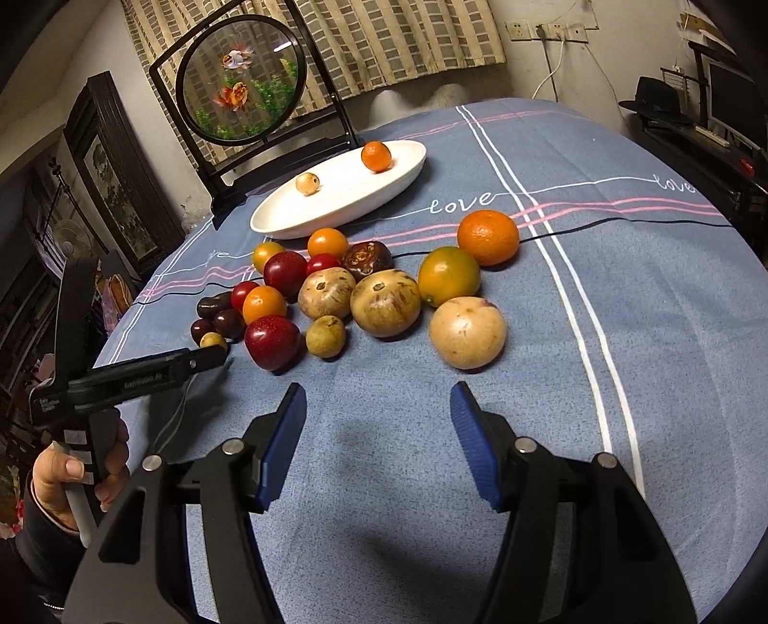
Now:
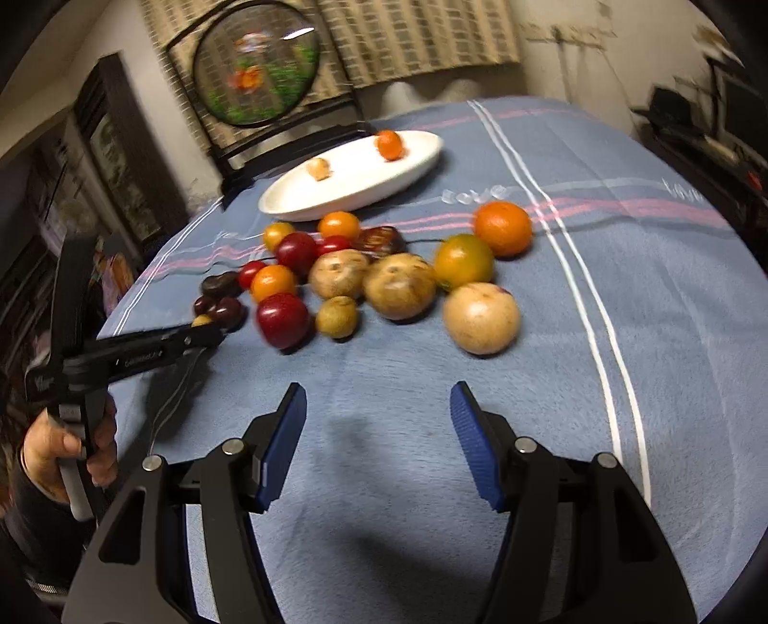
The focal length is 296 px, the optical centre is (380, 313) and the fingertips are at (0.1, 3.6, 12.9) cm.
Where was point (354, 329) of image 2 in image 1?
[341, 349]
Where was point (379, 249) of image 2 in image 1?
[367, 266]
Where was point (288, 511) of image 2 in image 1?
[288, 520]
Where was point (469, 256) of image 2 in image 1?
[453, 269]
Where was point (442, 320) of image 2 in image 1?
[429, 336]
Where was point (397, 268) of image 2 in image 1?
[381, 285]
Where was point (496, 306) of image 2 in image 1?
[480, 321]
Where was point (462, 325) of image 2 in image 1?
[447, 342]
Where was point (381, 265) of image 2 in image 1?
[366, 283]
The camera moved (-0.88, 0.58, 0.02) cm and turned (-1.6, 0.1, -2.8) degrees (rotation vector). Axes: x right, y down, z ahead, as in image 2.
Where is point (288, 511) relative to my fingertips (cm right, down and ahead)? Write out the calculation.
Match in image 1: (288, 520)
Lens distortion: too large to triangulate
Depth ≈ 12.1 cm
Right of the camera ≈ -4.7 cm
Down from the camera ≈ 10.1 cm
Offset = (right, down, depth) − fingertips = (-4.7, 10.1, 12.1) − (0.1, 3.6, 12.9) = (-4.8, 6.5, -0.8) cm
Would the fingertips close on that exact spot? no
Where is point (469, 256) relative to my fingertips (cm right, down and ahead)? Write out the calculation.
Match in image 1: (453, 269)
Lens distortion: too large to triangulate
Depth ≈ 16.6 cm
Right of the camera ≈ 5.3 cm
Down from the camera ≈ -3.4 cm
Offset = (right, down, depth) − fingertips = (5.3, -3.4, 16.6) − (0.1, 3.6, 12.9) = (5.2, -7.0, 3.7) cm
Would the fingertips close on that exact spot? no
